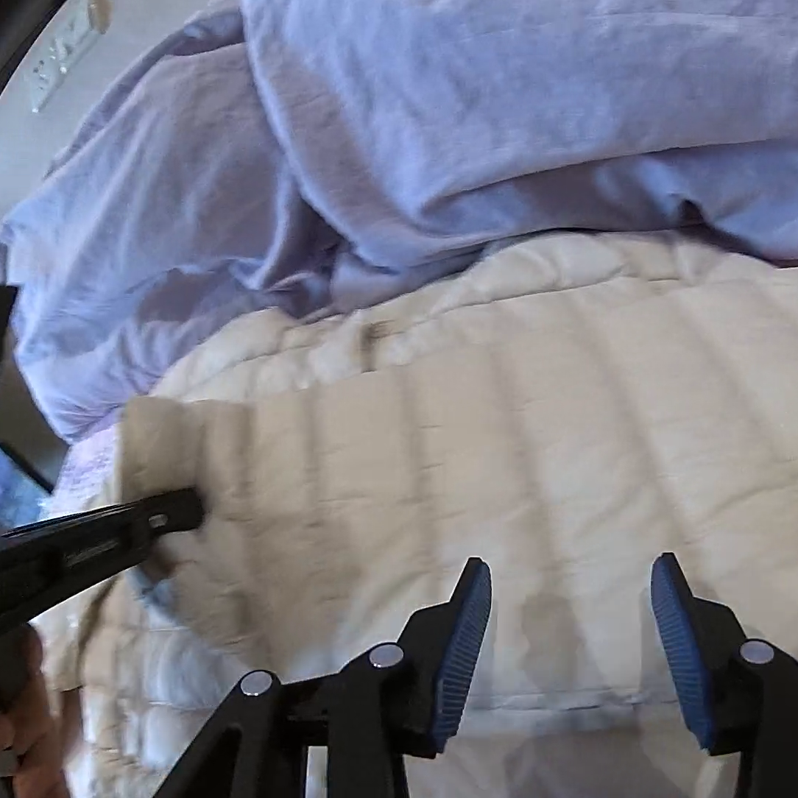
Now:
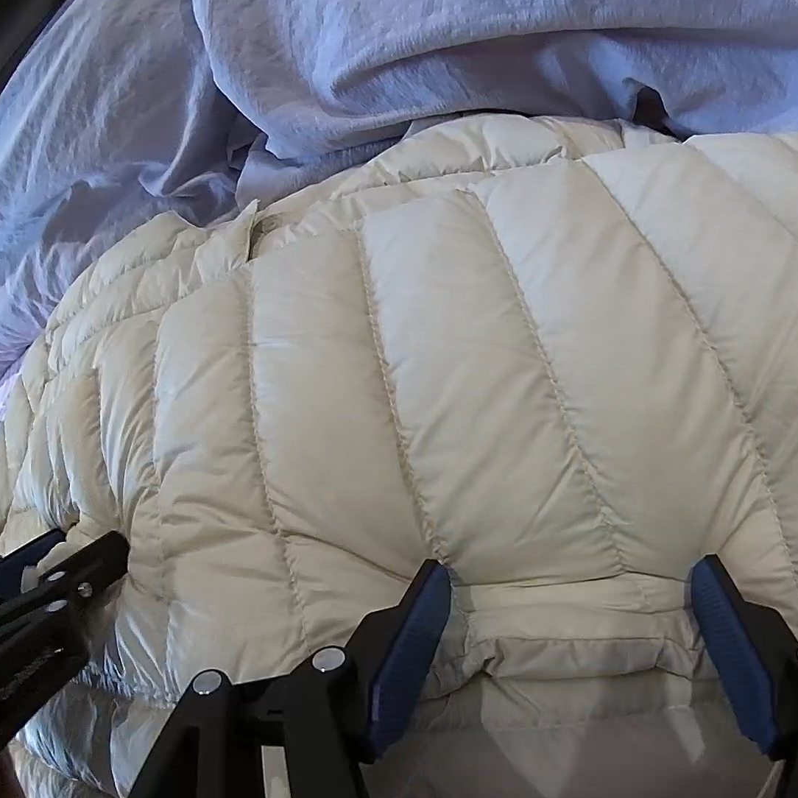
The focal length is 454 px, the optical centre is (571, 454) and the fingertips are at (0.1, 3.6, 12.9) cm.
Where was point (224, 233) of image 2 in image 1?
[336, 340]
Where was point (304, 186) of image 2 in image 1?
[399, 294]
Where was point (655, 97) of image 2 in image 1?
[697, 206]
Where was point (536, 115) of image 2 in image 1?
[598, 233]
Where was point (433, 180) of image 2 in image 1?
[519, 300]
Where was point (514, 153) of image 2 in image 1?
[583, 273]
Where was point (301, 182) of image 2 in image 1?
[395, 289]
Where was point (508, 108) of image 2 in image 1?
[573, 226]
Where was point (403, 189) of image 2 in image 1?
[494, 308]
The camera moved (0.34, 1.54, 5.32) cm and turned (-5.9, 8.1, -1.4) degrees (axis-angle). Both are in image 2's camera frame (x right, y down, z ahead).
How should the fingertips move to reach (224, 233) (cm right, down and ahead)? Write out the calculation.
Match in image 1: (336, 340)
Lens distortion: too large to triangulate
Depth by eye ≈ 15.9 cm
Right of the camera ≈ -17.7 cm
Down from the camera ≈ -11.2 cm
Offset = (right, down, depth) - fingertips = (-17.7, -11.2, 15.9) - (0.1, 3.6, 12.9) = (-17.8, -14.8, 3.0) cm
If I closed now, would that point be between the fingertips? no
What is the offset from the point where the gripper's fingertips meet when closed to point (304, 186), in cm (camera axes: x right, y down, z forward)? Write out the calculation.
Match in image 1: (399, 294)
Lens distortion: too large to triangulate
Depth by eye ≈ 19.8 cm
Right of the camera ≈ -15.7 cm
Down from the camera ≈ -15.8 cm
Offset = (right, down, depth) - fingertips = (-15.7, -15.8, 19.8) - (0.1, 3.6, 12.9) = (-15.8, -19.4, 6.9) cm
If I closed now, would that point be between the fingertips? no
